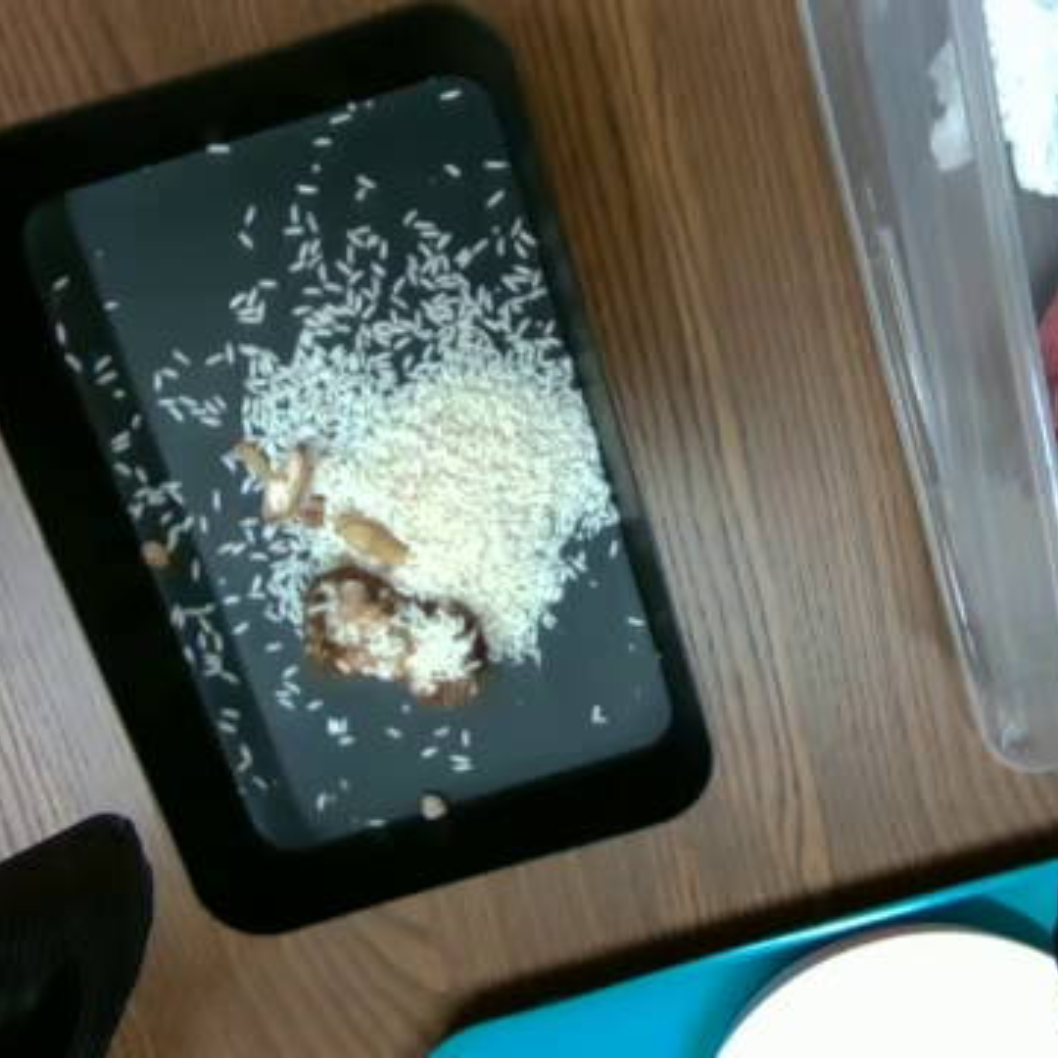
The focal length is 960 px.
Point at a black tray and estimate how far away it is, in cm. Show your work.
Location: (39, 233)
Opposite edges: (194, 77), (437, 881)
Size in pixels = √((437 - 194)² + (881 - 77)²) = 840 px
Physical size ≈ 28.0 cm
Distance from the camera = focal length × physical size / size in pixels = 960 × 28.0 / 840 = 32.0 cm
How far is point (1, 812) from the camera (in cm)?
35.9
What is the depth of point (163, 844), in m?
0.365
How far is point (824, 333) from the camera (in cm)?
34.0
